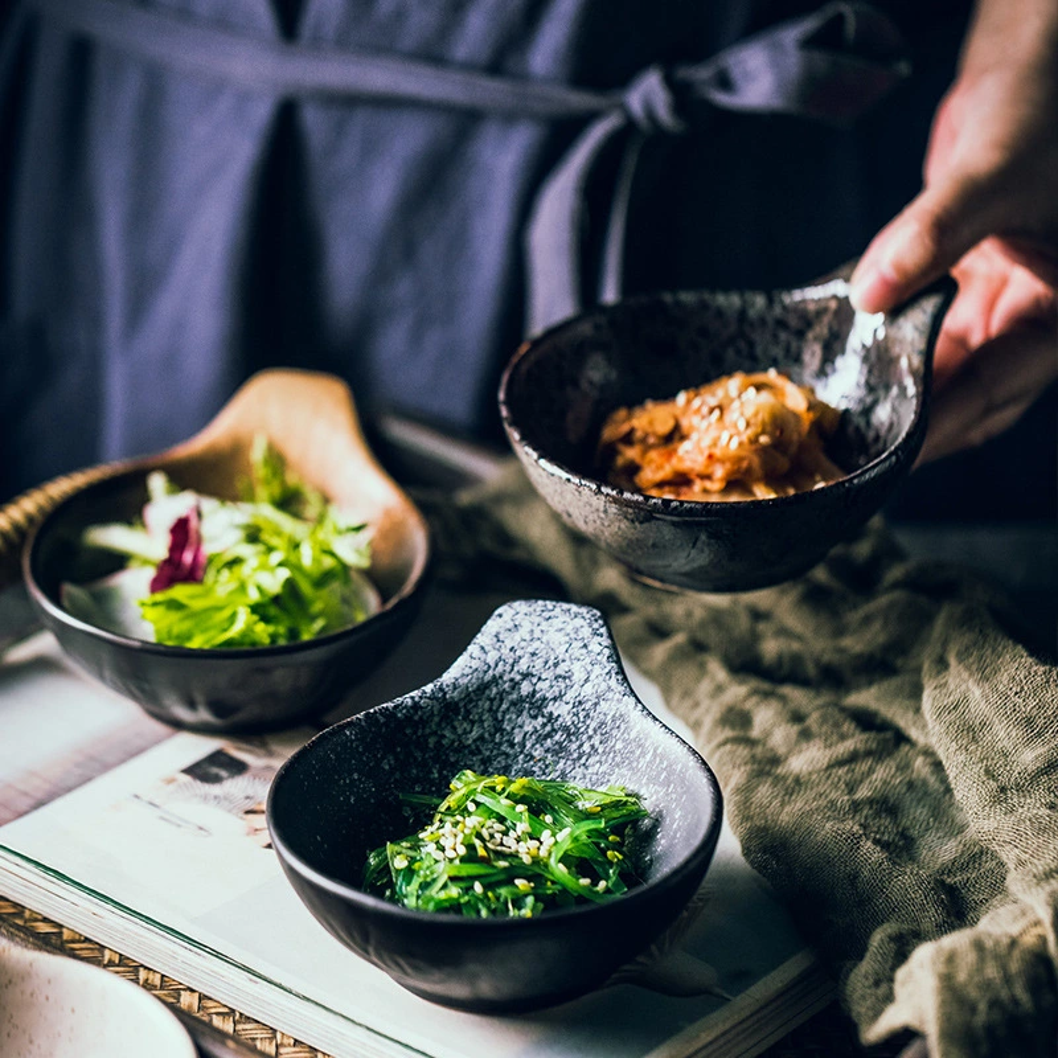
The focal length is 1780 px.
Which one's further back, the surface at column 298, row 458 or the black ceramic bowl near column 513, row 733? Use a full sentence.

Of the surface at column 298, row 458 and the black ceramic bowl near column 513, row 733, the camera is farther from the surface at column 298, row 458.

Are the camera and the green leafy salad near column 232, row 565 more than 50 in apart? Reply YES or NO.

NO

Camera-to-surface at column 163, row 361 range in inches? No need to be exact. Use a full sentence.

The depth of the surface at column 163, row 361 is 28 in.

Does the apron tie knot near column 652, row 103 lie farther from the camera than the surface at column 48, row 445? Reply YES or NO.

NO

